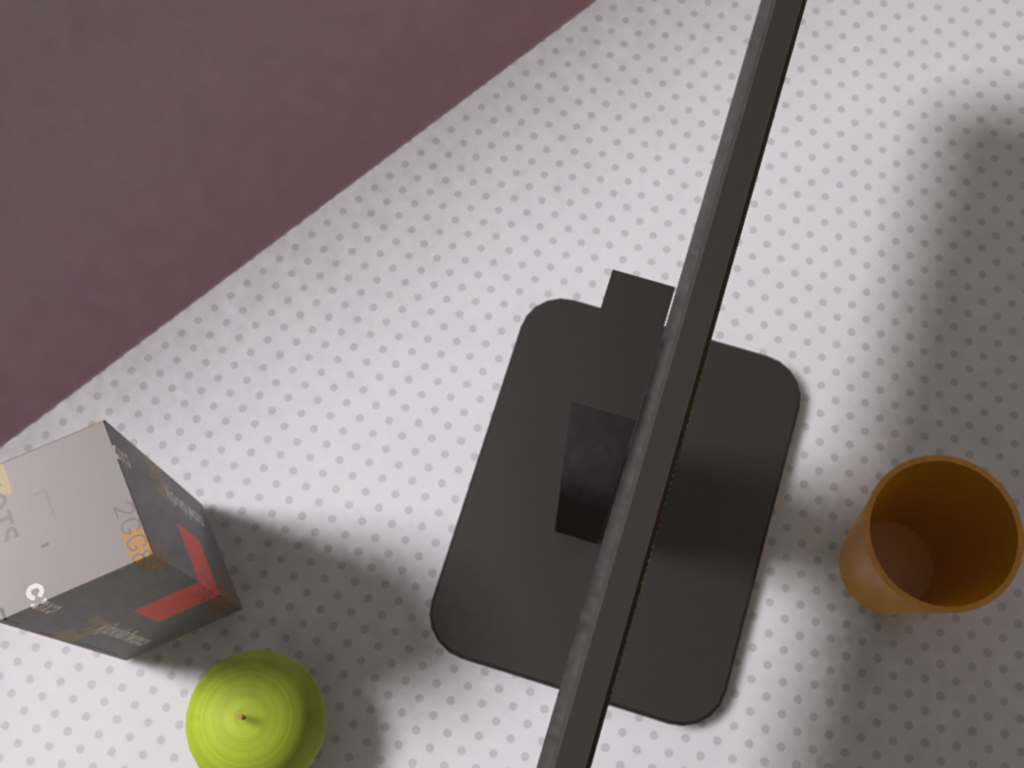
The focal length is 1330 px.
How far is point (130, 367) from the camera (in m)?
0.79
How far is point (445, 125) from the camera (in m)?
0.84
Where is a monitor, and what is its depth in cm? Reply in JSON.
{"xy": [714, 495], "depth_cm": 75.9}
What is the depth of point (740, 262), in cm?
81.0
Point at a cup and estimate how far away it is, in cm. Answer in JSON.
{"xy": [933, 540], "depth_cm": 74.6}
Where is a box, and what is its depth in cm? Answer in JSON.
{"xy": [105, 548], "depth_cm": 57.1}
